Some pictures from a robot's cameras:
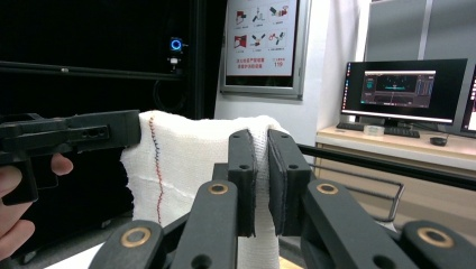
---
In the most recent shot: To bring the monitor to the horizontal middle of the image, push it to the left.
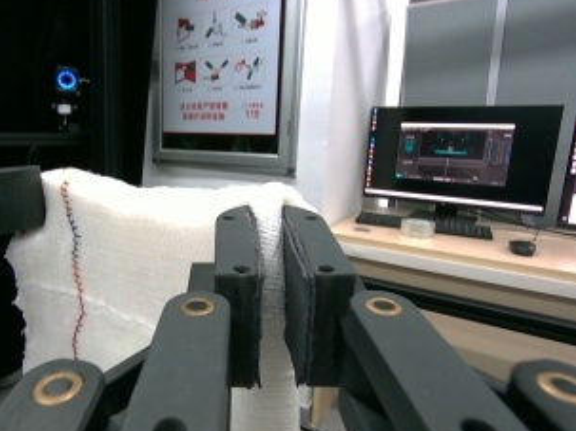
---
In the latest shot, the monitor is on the right.
